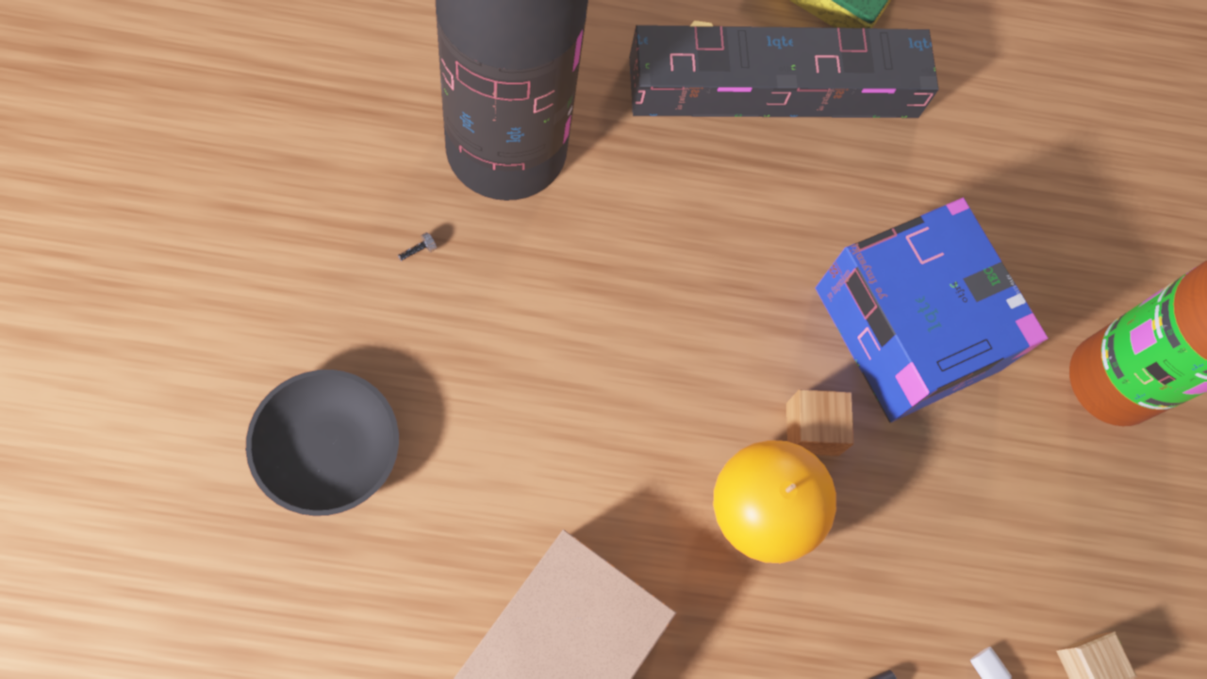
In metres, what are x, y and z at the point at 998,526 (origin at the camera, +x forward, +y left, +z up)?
(0.678, -0.229, -0.109)

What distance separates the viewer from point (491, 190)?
70.2cm

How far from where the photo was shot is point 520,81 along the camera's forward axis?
22.99 inches

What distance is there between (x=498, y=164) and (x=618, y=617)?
0.859 feet

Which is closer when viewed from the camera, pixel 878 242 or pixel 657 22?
pixel 878 242

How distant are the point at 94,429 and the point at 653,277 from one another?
0.330 m

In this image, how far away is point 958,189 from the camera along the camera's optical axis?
74.7 centimetres

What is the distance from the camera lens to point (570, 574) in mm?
605

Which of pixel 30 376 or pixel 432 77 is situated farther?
pixel 432 77

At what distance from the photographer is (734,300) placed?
707 millimetres

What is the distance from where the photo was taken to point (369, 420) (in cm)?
65.5

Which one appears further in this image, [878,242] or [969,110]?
[969,110]

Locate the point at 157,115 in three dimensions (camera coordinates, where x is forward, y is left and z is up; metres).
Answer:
(0.710, 0.272, 0.136)

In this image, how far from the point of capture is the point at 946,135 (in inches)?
29.87

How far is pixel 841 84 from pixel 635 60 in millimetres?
128

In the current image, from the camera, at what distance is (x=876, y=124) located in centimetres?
75.6

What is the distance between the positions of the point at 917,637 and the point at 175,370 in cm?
44.4

